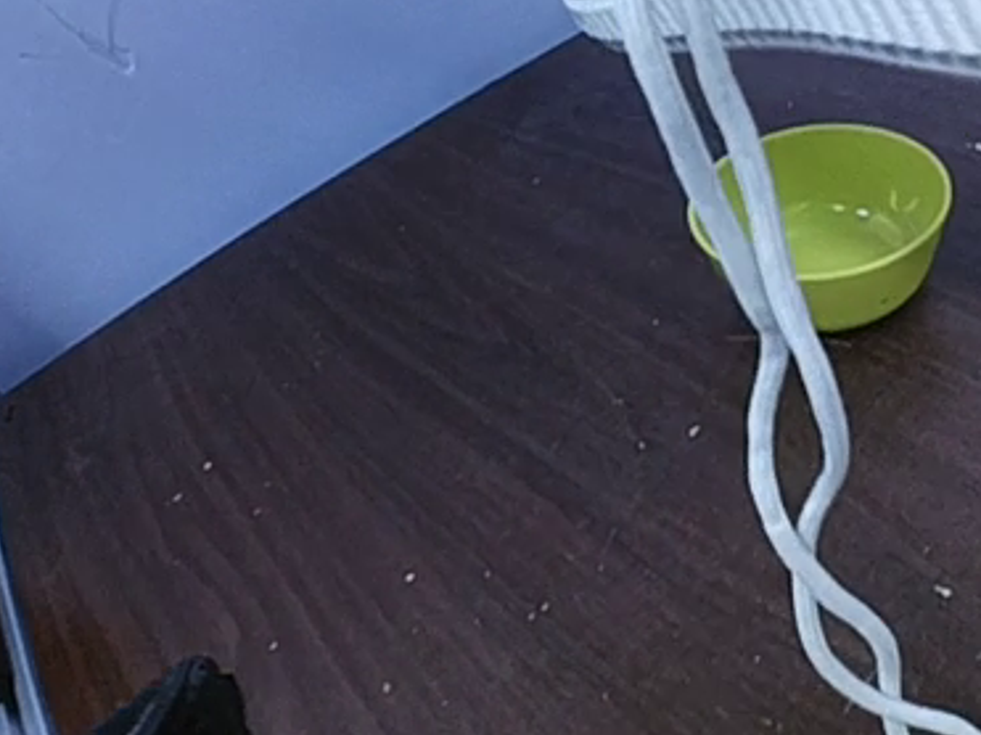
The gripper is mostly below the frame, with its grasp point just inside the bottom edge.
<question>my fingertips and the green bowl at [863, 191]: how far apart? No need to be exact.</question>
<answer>~35 centimetres</answer>
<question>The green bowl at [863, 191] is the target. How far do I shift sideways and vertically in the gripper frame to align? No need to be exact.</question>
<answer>right 12 centimetres, then down 6 centimetres</answer>
